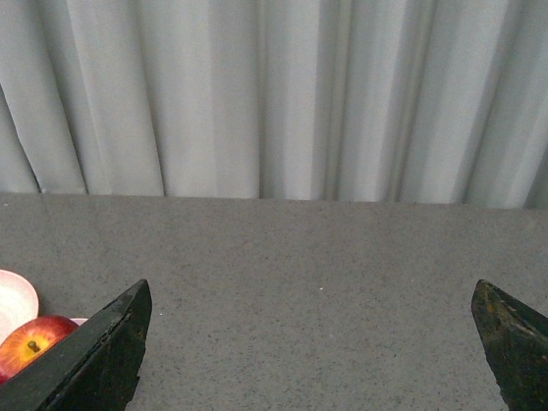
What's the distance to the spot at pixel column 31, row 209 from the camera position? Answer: Approximately 65.8cm
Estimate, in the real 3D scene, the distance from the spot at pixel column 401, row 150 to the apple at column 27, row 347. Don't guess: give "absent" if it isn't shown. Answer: Approximately 60.7cm
